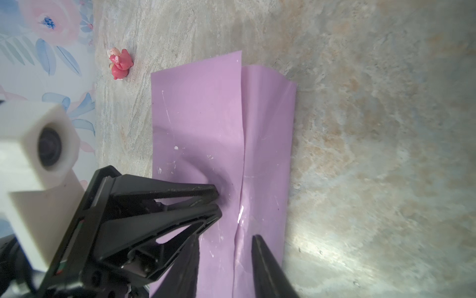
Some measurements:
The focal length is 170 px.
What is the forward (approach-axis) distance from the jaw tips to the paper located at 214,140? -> about 6.4 cm
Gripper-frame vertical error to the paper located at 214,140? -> up by 3.2 cm
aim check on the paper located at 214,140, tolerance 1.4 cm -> no
